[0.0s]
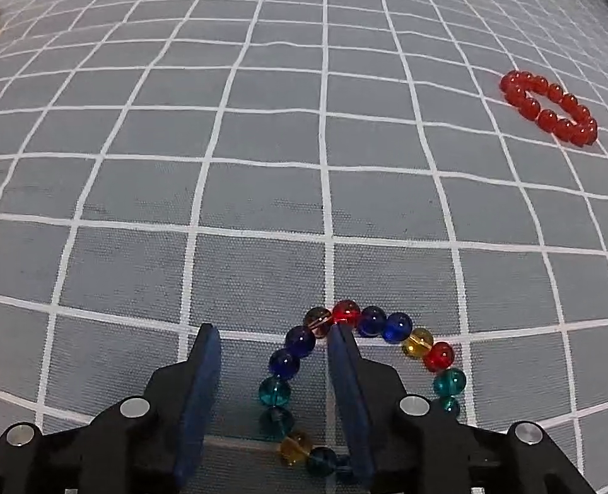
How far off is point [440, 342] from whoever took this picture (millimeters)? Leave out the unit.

127

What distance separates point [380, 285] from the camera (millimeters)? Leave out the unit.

136

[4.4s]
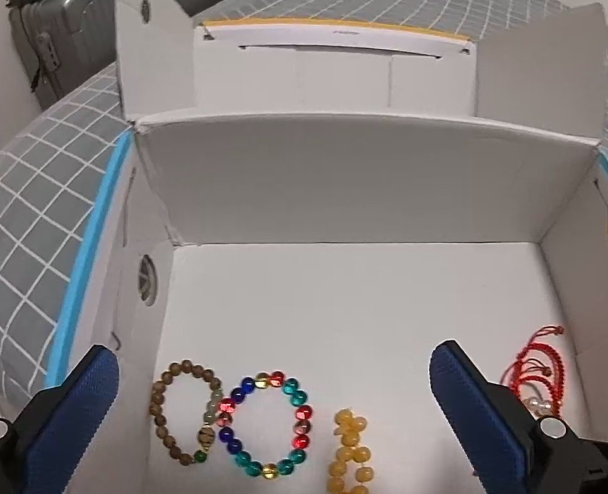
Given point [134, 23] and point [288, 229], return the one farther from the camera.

point [288, 229]

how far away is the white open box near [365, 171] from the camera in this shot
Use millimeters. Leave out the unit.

247

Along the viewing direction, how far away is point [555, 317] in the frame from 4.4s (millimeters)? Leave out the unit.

273

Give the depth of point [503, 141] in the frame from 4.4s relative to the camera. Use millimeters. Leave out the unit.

227

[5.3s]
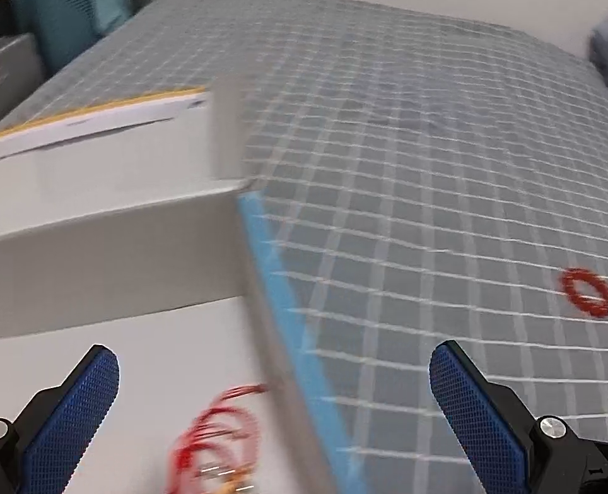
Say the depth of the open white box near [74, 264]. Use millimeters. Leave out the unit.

250

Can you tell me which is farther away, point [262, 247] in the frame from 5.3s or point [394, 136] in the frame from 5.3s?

point [394, 136] in the frame from 5.3s

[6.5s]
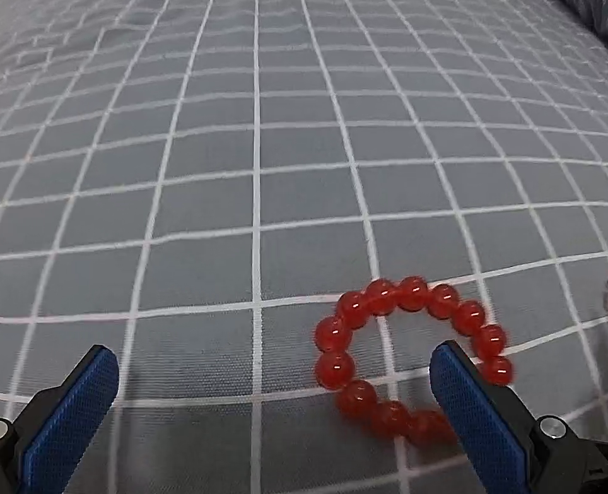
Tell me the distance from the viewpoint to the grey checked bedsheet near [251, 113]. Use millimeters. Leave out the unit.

223

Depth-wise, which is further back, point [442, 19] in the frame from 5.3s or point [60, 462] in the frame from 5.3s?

point [442, 19] in the frame from 5.3s

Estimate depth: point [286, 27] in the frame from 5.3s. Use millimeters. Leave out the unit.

850

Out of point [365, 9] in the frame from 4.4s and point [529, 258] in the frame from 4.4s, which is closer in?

point [529, 258] in the frame from 4.4s

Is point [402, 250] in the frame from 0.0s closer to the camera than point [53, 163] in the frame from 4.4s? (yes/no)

yes

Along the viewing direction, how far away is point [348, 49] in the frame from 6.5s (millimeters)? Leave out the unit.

287

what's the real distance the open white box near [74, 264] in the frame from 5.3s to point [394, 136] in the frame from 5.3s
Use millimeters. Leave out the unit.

480

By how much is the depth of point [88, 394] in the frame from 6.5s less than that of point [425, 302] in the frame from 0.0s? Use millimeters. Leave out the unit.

49

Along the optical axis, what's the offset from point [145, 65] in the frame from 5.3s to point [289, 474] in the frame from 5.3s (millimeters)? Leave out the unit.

-492

